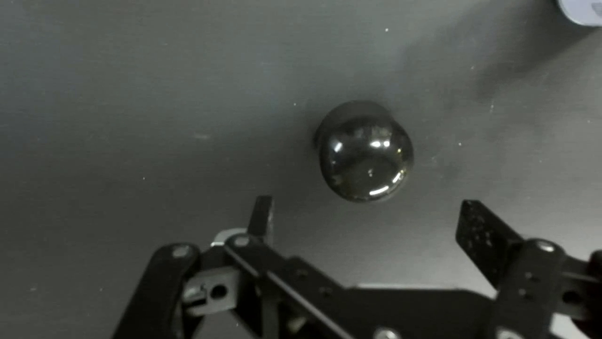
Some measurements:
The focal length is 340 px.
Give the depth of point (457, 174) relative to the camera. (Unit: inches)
roughly 9.3in
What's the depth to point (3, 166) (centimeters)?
roughly 23.1cm
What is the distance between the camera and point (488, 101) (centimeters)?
roughly 21.5cm
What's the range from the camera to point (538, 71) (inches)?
roughly 8.2in
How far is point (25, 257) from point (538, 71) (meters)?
roughly 0.377m
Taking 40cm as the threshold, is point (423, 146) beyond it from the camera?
no
